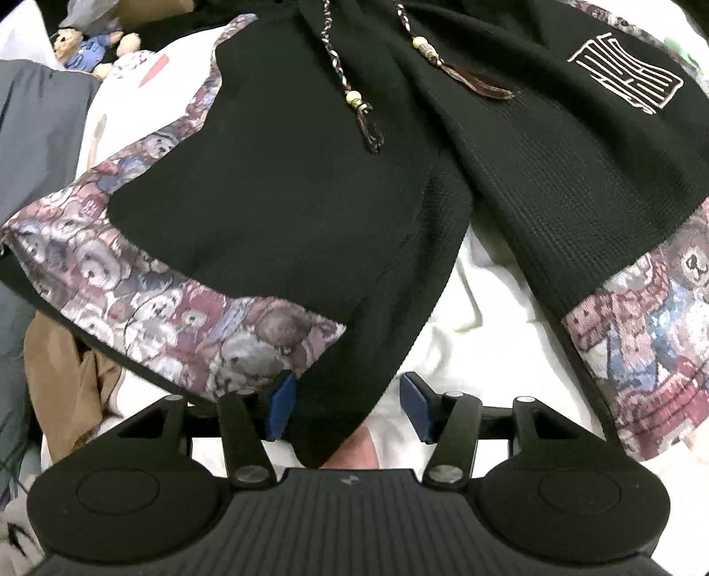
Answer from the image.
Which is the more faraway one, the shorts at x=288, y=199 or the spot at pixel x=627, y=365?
The shorts at x=288, y=199.
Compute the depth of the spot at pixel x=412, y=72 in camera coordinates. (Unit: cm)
19.0 cm.
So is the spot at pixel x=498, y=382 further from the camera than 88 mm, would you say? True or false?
True.
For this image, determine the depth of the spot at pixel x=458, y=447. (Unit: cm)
6.6 cm.
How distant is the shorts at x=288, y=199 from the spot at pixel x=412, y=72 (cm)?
13.0 cm.
